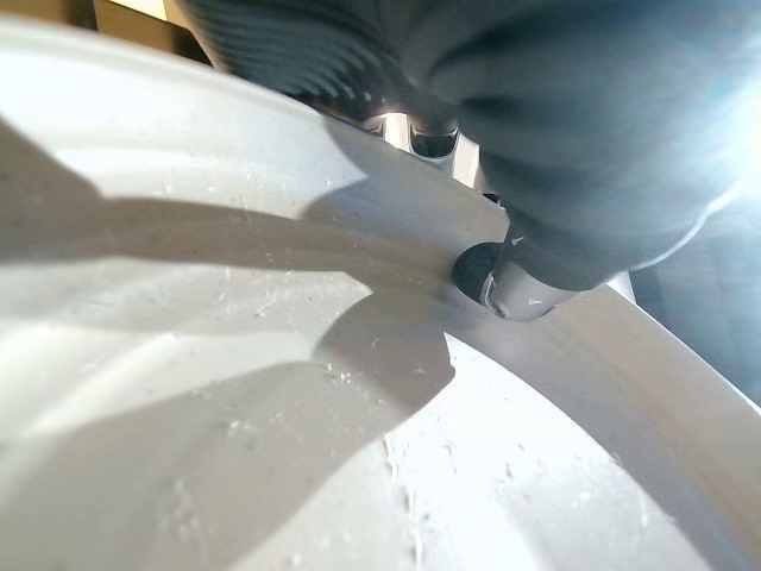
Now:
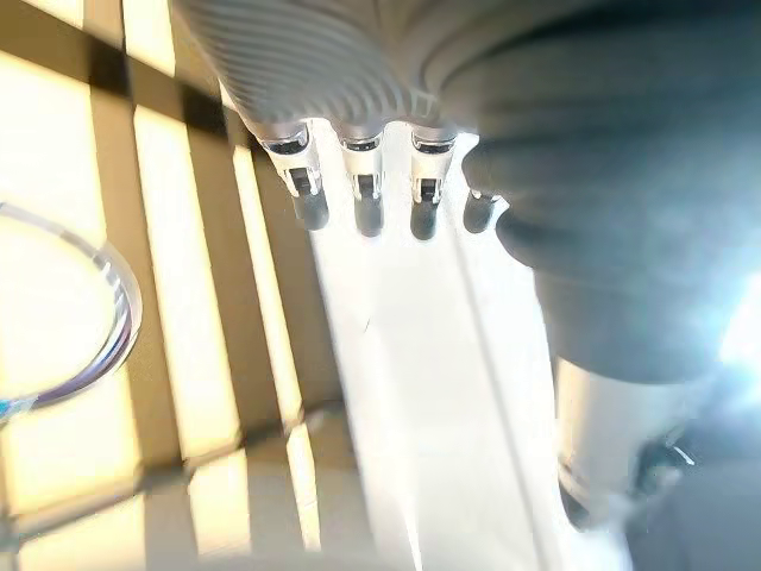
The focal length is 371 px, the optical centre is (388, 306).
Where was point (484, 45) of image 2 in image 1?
on the gripper
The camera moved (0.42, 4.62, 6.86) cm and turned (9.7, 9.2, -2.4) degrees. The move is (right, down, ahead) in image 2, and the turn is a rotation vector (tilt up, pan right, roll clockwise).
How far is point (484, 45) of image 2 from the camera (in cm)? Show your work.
Same point in image 1: it moves with the camera, so can't triangulate
Estimated depth ≈ 5.9 cm
